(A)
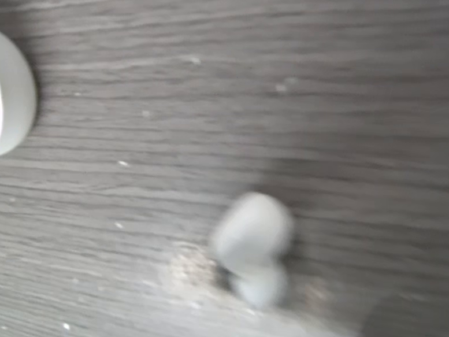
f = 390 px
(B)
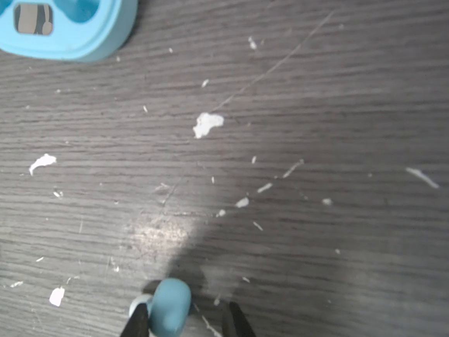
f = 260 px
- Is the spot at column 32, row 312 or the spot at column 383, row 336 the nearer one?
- Should be the spot at column 383, row 336.
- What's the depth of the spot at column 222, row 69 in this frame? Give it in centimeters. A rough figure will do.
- Maybe 9cm.
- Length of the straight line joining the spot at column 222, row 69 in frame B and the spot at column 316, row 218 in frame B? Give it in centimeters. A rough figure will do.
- Around 6cm, point to point.
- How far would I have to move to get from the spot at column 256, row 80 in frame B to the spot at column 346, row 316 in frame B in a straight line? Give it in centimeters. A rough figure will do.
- That's roughly 8cm.
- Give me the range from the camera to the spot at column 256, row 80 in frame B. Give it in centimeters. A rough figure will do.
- Close to 9cm.
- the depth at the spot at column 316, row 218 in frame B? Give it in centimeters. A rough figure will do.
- I'd say 9cm.
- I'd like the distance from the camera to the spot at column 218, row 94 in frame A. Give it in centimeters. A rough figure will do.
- Roughly 10cm from the viewpoint.
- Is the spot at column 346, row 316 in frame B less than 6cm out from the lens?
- no
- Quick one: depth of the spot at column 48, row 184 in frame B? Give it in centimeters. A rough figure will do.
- I'd say 10cm.
